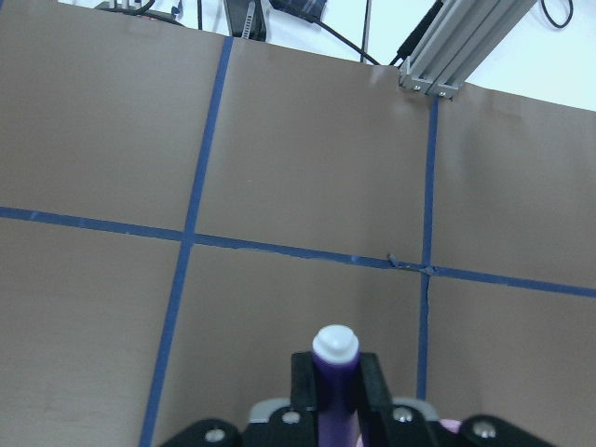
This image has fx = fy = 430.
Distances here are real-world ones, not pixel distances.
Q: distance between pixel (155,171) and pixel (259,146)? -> From pixel (155,171) to pixel (259,146) it is 11.0 centimeters.
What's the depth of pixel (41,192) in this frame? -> The z-distance from the camera to pixel (41,192) is 40.8 centimeters.
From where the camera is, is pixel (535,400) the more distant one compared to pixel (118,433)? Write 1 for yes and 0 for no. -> 1
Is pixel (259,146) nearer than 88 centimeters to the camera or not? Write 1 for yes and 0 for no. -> 1
